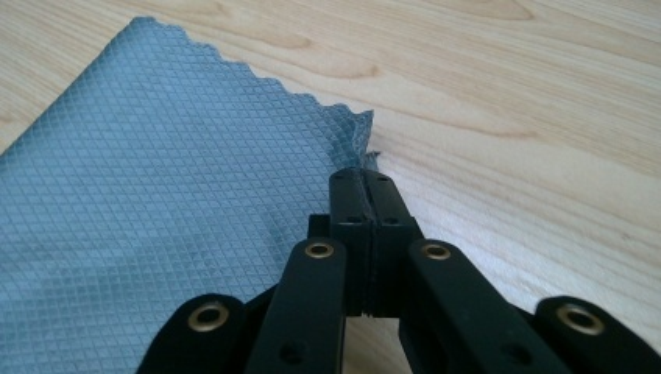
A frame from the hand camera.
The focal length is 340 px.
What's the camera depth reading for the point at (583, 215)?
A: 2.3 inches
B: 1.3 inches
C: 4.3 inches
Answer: C
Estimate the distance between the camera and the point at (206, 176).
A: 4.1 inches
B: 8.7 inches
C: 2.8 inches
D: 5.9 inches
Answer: A
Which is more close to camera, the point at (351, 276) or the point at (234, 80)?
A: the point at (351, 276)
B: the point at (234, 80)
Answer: A
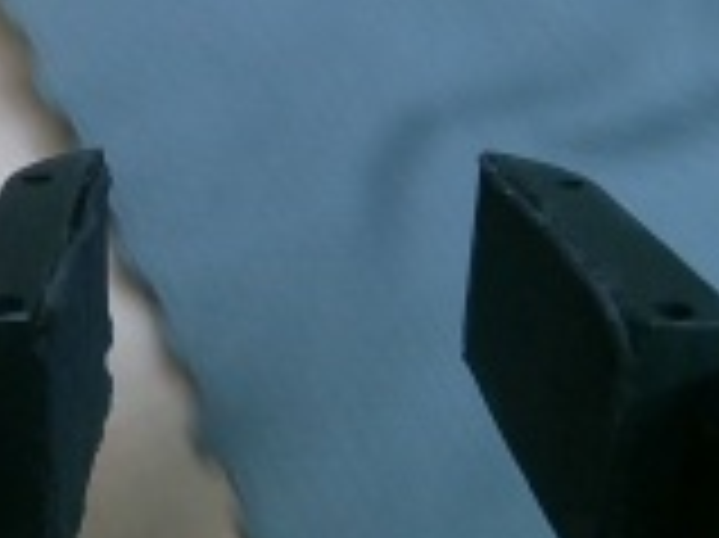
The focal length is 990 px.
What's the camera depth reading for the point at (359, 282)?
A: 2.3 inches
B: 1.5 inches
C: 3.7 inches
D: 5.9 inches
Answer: D
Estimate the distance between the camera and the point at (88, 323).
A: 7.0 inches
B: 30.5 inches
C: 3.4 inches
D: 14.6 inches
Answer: C
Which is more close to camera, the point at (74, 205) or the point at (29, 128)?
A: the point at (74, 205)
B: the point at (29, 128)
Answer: A
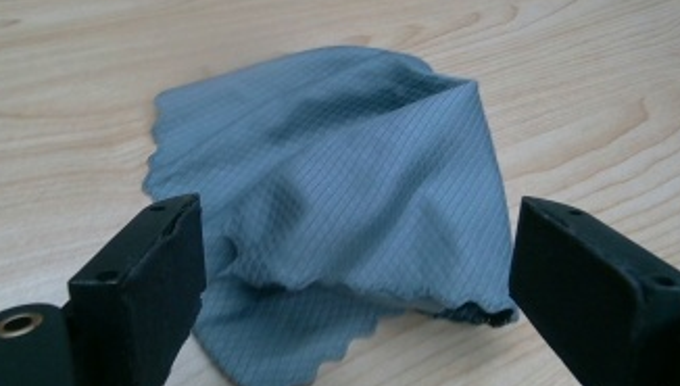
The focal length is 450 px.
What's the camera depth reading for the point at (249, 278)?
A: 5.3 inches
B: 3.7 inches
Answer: A
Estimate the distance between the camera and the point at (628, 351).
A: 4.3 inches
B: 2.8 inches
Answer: B
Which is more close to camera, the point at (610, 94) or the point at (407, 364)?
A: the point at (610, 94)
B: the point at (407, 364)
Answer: B
